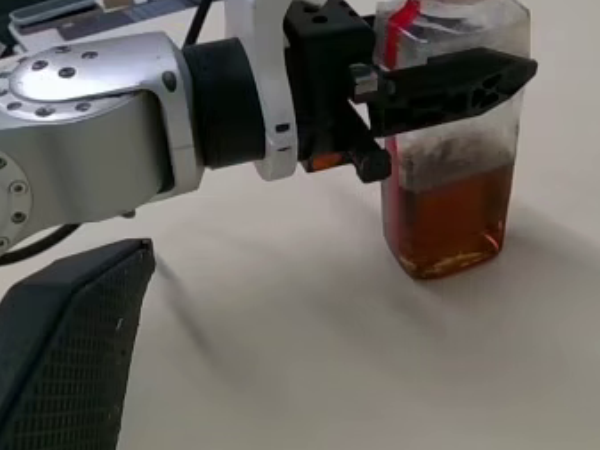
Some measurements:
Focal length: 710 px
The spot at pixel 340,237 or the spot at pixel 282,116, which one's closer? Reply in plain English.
The spot at pixel 282,116 sits closer.
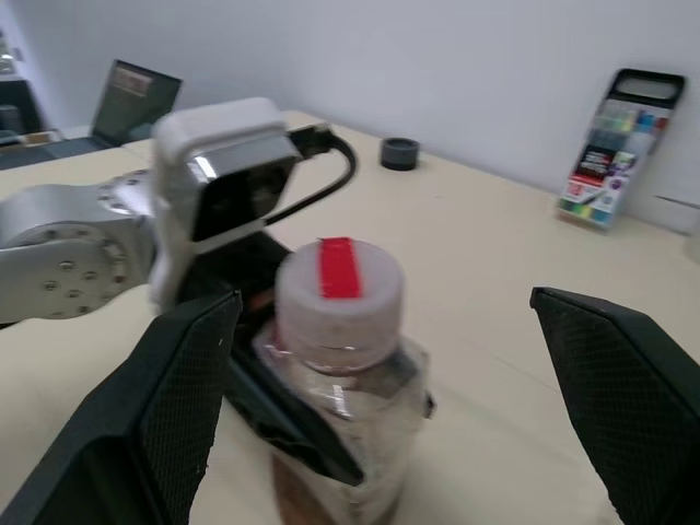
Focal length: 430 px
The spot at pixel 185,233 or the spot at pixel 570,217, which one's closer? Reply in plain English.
The spot at pixel 185,233 sits closer.
